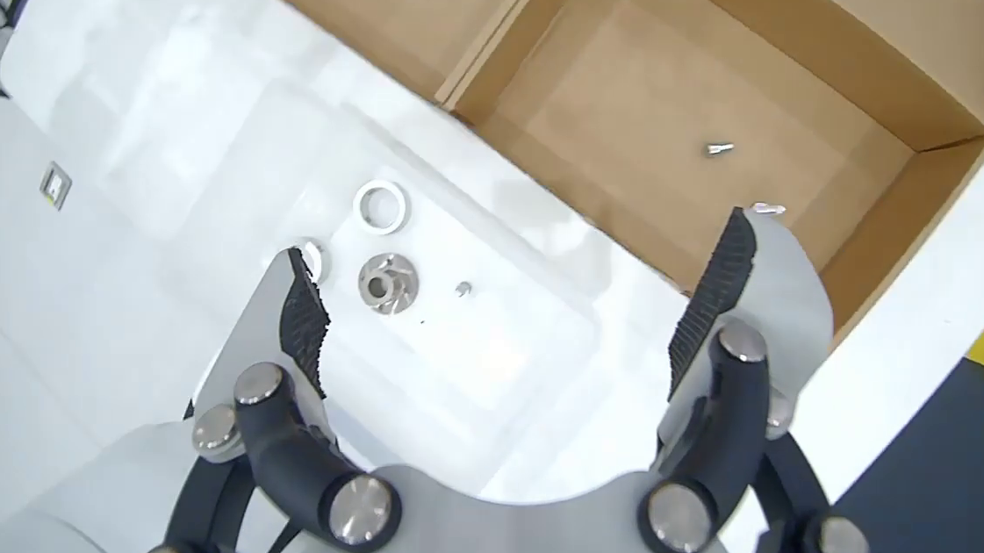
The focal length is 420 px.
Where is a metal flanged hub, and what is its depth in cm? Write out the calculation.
Position in the image: (388, 282)
Edge pixels: (388, 253), (388, 314)
Apparent size = 314 − 253 = 61 px
Actual size ≈ 5.5 cm
Depth = focal length × actual size ÷ apparent size = 420 × 5.5 ÷ 61 = 37.9 cm
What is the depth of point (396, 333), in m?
0.40
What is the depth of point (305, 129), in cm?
39.7
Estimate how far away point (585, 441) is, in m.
0.37
